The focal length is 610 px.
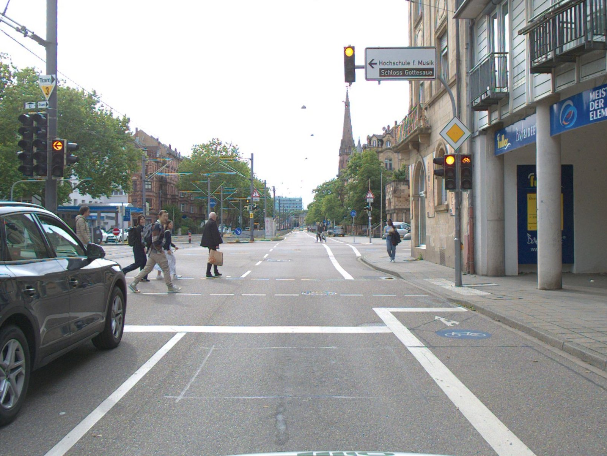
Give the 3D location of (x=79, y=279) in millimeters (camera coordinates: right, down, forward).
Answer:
(-2234, 484, 6142)

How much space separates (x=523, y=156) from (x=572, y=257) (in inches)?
120

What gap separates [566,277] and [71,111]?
67.2m

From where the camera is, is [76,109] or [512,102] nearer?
[512,102]

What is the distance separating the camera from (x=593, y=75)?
11.2 m

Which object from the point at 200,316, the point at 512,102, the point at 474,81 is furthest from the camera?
the point at 474,81

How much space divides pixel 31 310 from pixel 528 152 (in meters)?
14.9

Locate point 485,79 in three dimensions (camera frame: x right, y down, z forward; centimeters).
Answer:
(453, -352, 1520)

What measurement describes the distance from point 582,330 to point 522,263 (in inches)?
389

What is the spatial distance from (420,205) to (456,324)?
17.1 meters

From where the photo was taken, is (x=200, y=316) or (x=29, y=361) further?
(x=200, y=316)

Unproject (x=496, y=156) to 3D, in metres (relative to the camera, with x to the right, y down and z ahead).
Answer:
(5.35, -1.89, 16.92)

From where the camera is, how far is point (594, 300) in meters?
10.9

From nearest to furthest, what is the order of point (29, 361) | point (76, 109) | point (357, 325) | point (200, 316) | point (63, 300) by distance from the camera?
point (29, 361), point (63, 300), point (357, 325), point (200, 316), point (76, 109)

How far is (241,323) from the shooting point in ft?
30.2

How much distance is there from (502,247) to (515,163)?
2.30 m

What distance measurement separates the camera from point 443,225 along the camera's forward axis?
20.7 m

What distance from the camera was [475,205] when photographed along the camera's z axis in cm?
1768

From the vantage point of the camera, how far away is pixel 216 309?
1070 centimetres

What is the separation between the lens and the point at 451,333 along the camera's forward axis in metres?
8.41

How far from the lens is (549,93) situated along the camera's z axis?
41.6 ft

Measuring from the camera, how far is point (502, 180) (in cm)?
1690

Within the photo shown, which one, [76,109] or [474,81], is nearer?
[474,81]
